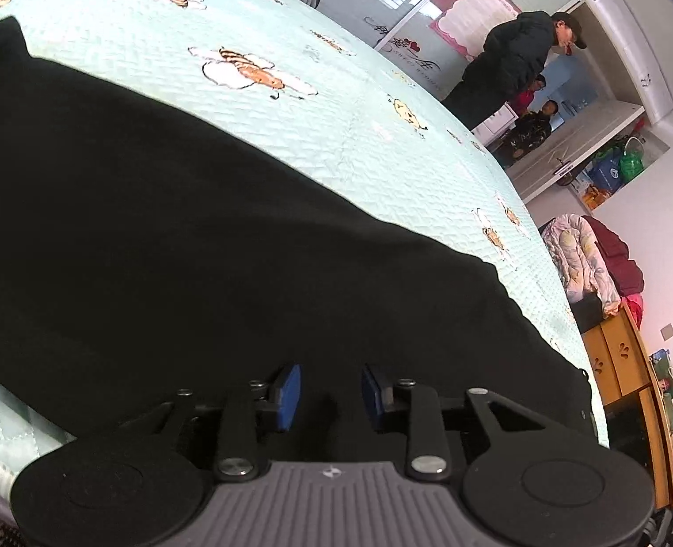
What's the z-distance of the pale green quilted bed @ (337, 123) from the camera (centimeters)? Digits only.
40.1

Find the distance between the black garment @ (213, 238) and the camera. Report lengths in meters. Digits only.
0.159

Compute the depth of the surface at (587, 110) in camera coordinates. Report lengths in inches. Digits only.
86.1

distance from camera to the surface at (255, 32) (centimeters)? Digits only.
45.8

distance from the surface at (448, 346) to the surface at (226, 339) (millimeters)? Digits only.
165

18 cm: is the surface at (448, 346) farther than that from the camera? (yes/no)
Yes.

